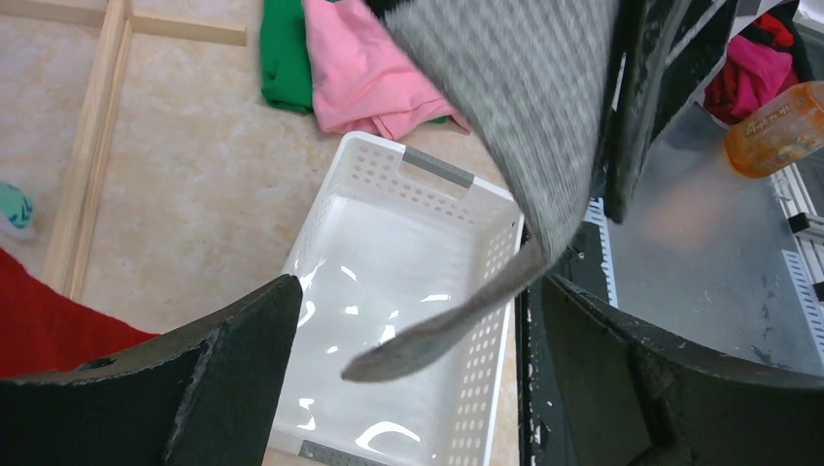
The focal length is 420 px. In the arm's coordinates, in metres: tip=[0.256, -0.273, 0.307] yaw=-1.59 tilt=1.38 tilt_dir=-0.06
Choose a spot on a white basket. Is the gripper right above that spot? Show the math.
White basket: at (410, 232)
Spot straight below the gripper: (343, 399)
Offset right in the image ≈ 0.061 m
Offset up in the image ≈ 0.188 m
Image right, in the arm's axes = (cos(yaw), sin(yaw)) = (cos(-1.59), sin(-1.59)) = (-0.019, -1.000)
Image up, in the arm's axes = (-sin(yaw), cos(yaw)) = (1.000, -0.019)
Move = offset right * image right + offset up * image up = 0.061 * (-0.019, -1.000) + 0.188 * (1.000, -0.019) = (0.187, -0.065) m
Target = tip + move = (0.256, -0.273) + (0.187, -0.065) = (0.443, -0.338) m
Distance to move = sqrt(0.187^2 + (-0.065)^2) = 0.198 m
Lined up (within 0.02 m)? 0.198 >= 0.02, so no
